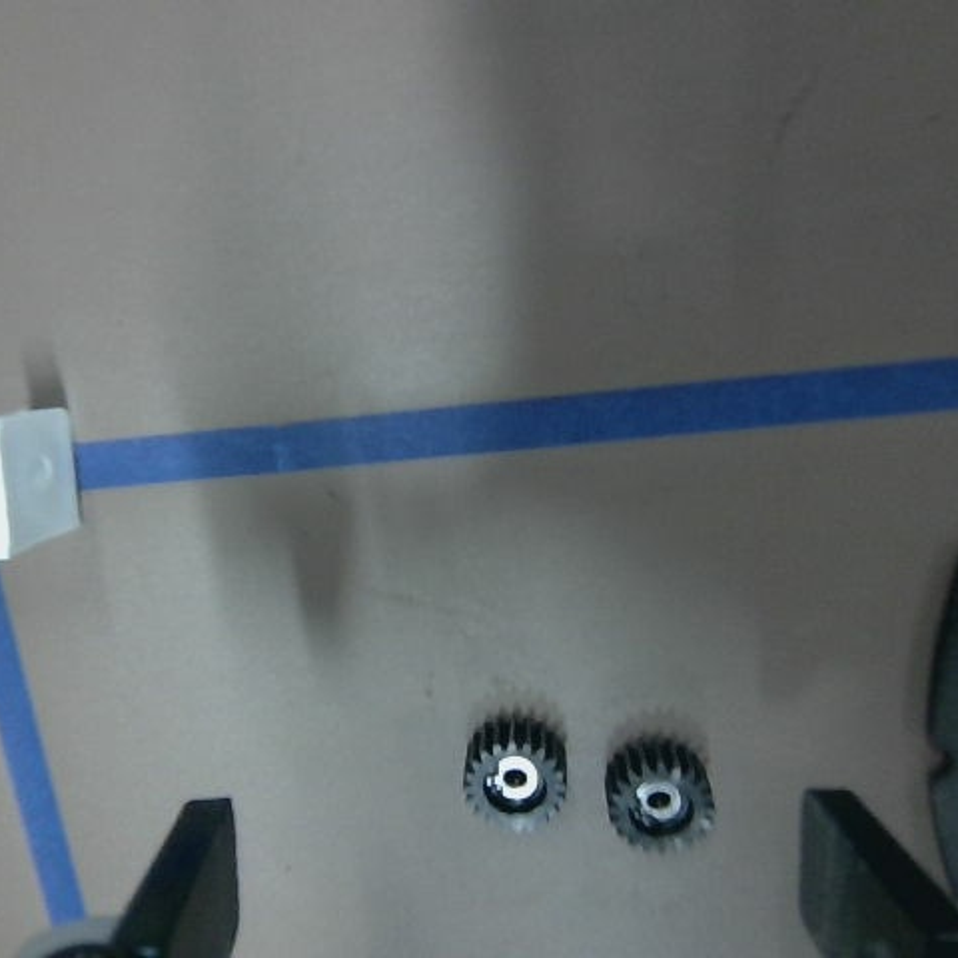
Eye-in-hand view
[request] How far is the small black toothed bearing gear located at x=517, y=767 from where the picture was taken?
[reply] 21 centimeters.
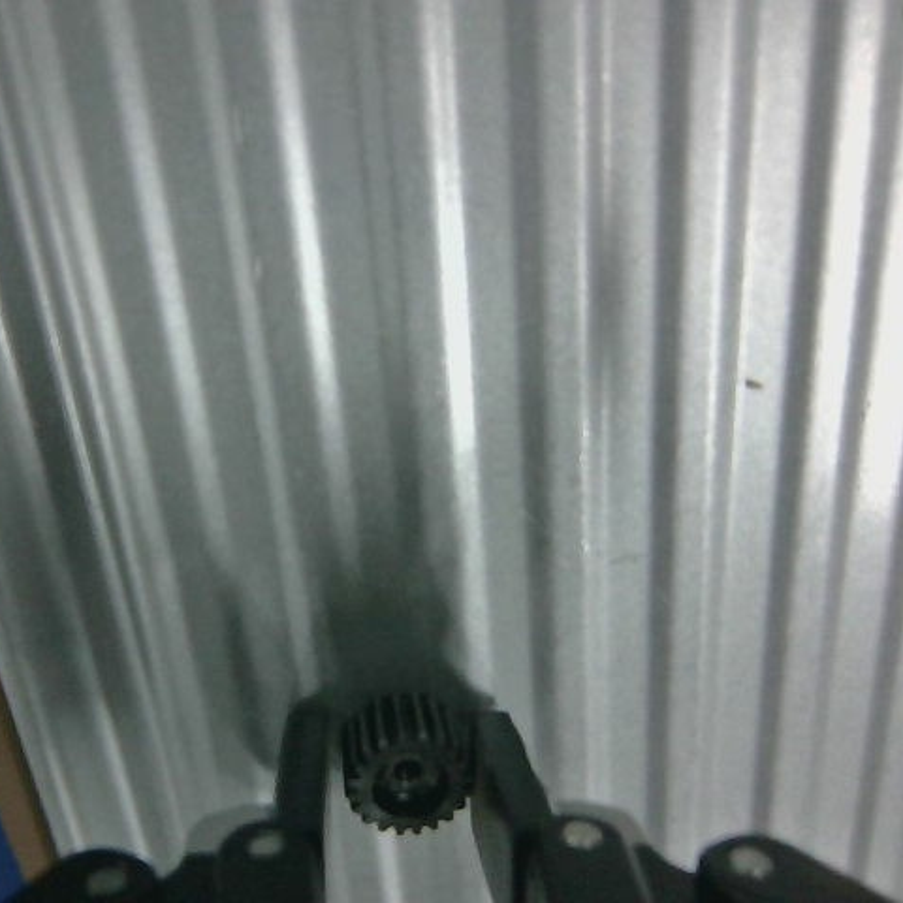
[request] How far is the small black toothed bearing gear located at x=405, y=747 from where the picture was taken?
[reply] 14 centimeters.
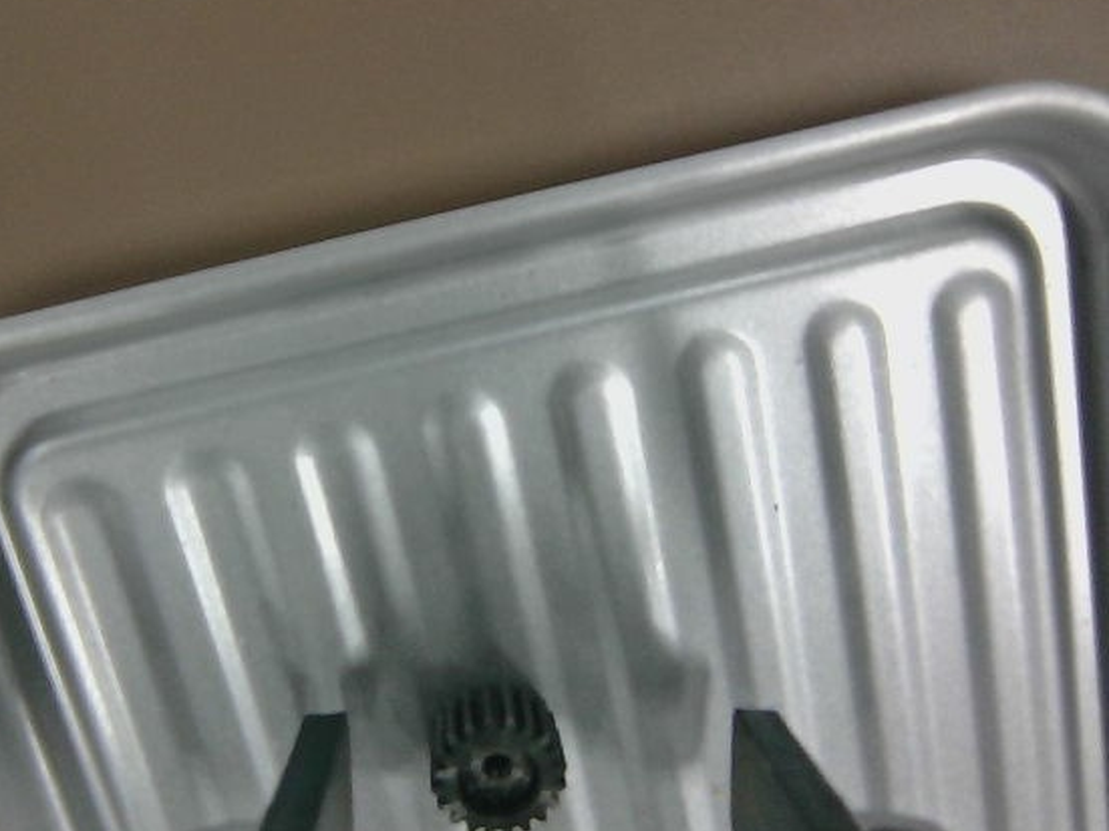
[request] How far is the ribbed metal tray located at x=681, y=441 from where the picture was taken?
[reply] 15 centimeters.
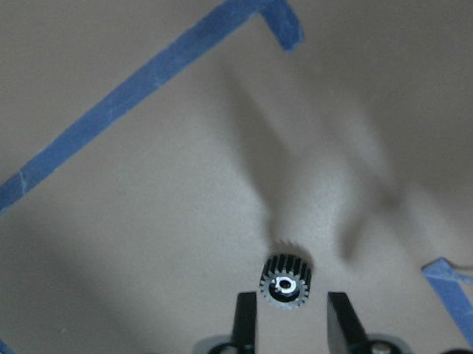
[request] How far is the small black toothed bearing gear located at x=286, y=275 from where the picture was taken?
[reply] 17 centimeters.
